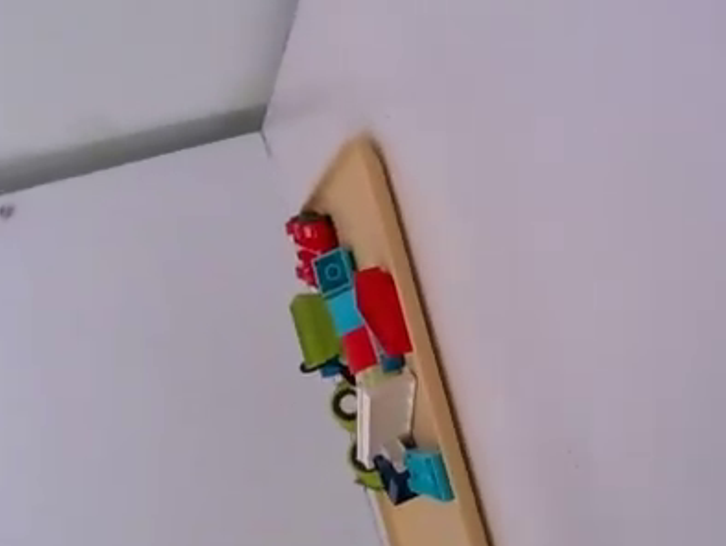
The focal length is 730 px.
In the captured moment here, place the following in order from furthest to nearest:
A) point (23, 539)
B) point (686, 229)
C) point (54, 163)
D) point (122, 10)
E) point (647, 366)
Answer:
point (54, 163)
point (23, 539)
point (122, 10)
point (647, 366)
point (686, 229)

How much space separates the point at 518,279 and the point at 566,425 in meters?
0.071

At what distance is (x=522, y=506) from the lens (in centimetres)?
41.0

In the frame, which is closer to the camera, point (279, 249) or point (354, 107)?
point (354, 107)

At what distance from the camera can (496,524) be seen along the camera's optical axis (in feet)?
1.489

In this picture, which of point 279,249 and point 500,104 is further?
point 279,249

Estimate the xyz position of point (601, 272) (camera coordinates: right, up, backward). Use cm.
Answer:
(9.0, 0.0, -28.5)

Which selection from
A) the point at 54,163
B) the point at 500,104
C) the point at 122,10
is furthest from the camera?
the point at 54,163

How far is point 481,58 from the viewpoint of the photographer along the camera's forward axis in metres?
0.333

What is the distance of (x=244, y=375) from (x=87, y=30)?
0.403 m

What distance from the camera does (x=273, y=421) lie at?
817mm

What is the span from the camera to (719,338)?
23.3 cm

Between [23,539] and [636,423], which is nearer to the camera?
[636,423]

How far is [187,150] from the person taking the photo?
0.847 meters

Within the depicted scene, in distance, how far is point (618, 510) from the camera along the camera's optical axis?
312 mm

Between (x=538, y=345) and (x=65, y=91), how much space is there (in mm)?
510

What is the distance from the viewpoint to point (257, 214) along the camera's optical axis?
0.854 metres

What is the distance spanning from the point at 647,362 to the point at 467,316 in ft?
0.513

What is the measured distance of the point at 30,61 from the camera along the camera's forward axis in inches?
23.21

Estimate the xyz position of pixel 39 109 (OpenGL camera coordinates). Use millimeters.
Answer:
(-302, 152, -668)

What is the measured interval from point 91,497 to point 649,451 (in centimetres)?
65.6

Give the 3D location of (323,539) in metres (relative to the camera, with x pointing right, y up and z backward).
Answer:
(-0.045, -0.306, -0.804)

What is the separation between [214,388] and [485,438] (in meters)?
0.447
